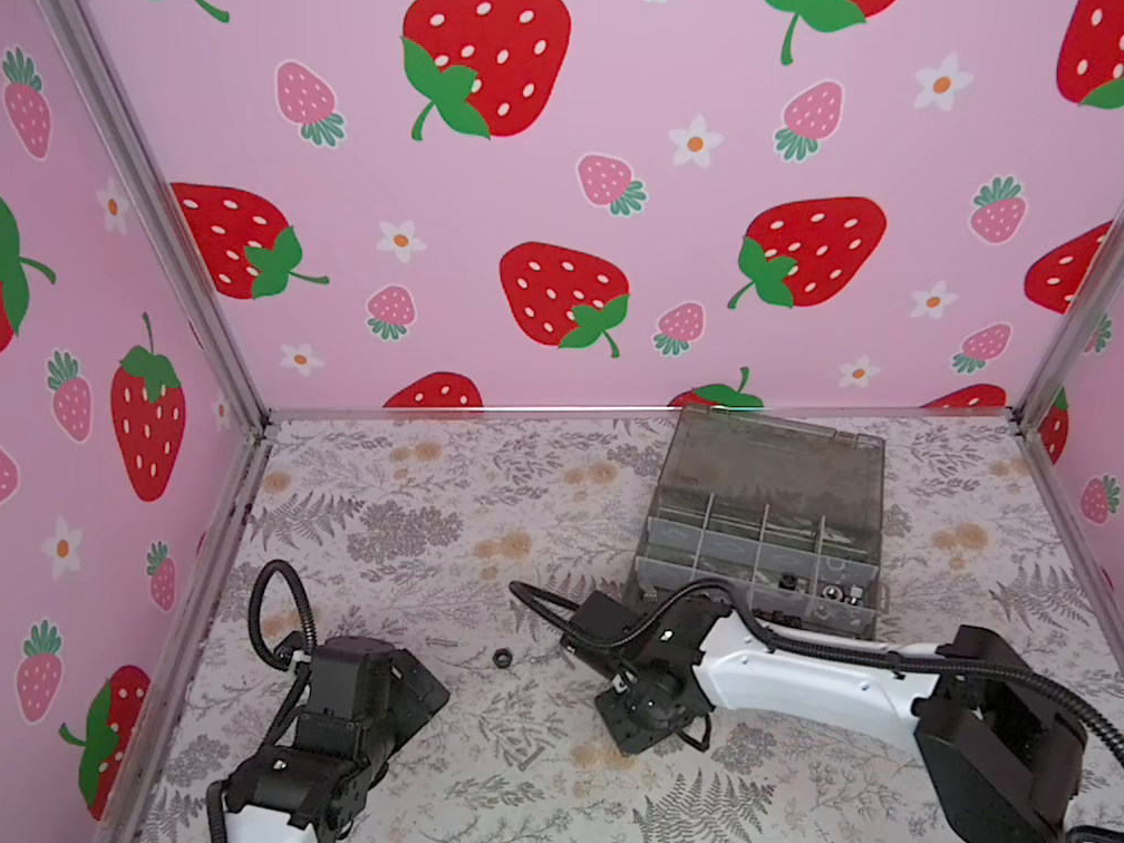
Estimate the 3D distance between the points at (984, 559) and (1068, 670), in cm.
17.1
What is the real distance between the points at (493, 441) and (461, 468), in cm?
7.0
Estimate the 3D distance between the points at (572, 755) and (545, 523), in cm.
33.5
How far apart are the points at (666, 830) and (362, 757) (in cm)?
35.7
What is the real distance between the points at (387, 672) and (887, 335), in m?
0.858
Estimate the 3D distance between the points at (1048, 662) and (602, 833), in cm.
56.8
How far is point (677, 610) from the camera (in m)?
0.681
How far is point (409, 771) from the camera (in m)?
0.893
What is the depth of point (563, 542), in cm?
108.8
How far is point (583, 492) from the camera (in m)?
1.142
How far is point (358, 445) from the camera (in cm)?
119.7
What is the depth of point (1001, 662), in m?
0.508
